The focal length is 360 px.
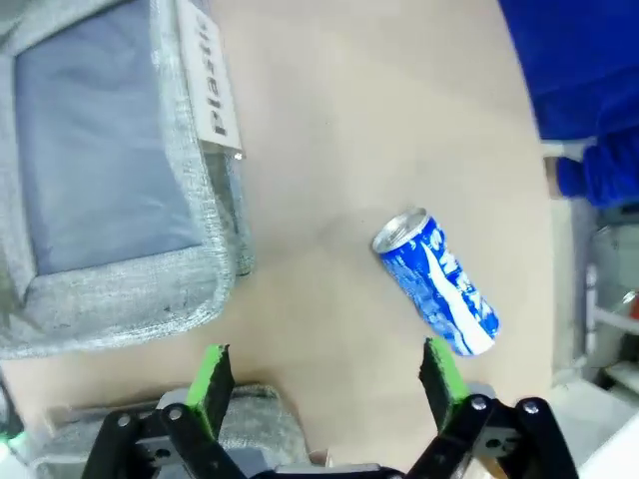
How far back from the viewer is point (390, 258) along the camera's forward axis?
26.2 cm

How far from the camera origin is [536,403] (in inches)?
3.36

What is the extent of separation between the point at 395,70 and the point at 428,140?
0.069 metres

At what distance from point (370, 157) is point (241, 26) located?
0.520 feet

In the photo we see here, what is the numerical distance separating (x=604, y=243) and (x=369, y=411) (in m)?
1.683

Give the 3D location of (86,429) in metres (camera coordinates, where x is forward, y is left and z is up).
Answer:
(0.230, 0.196, -0.154)

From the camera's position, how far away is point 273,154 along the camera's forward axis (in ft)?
0.906

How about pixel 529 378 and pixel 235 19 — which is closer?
pixel 235 19

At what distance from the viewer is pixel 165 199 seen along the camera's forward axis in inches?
10.22

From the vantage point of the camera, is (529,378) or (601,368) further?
(601,368)

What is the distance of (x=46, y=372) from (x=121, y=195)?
0.188 m

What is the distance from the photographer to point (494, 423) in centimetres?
8.5

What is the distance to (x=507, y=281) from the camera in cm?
33.0

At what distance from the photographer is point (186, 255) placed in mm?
258

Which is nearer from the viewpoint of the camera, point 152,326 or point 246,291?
point 152,326

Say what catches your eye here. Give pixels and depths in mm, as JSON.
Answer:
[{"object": "can", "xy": [438, 282], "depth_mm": 260}]

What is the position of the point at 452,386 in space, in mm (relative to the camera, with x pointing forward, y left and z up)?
(103, -42, -44)

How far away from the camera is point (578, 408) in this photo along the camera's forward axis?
3.738 feet
